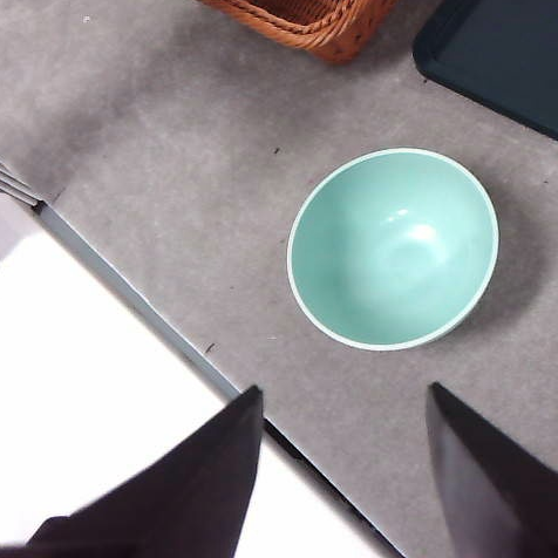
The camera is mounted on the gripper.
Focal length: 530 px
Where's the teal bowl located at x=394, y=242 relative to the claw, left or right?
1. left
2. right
2
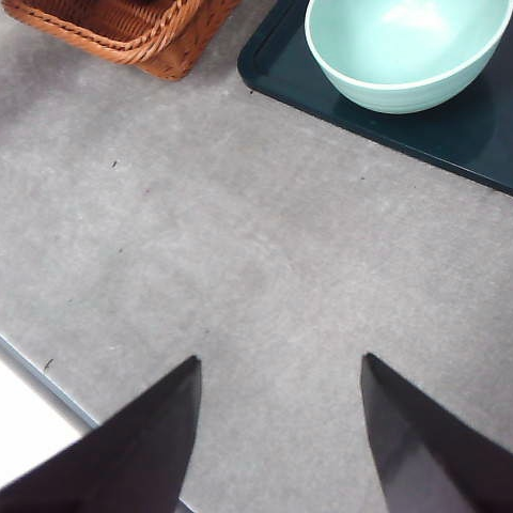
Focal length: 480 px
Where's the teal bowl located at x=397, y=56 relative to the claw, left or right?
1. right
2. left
1
